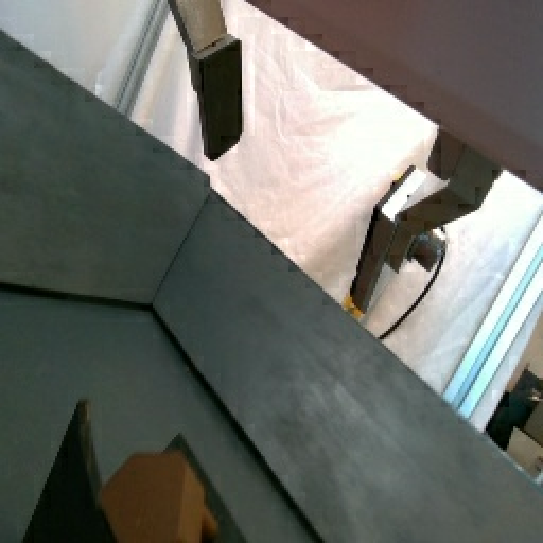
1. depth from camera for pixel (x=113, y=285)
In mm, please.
about 429 mm
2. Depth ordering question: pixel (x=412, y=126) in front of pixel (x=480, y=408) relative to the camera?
no
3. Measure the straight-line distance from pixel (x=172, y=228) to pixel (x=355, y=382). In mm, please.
about 326 mm
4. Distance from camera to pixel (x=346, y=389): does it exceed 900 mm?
no
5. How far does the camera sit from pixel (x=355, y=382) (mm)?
about 417 mm
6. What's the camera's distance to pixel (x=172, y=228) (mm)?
about 531 mm
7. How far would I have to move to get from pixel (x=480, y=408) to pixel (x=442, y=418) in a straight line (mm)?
about 99 mm
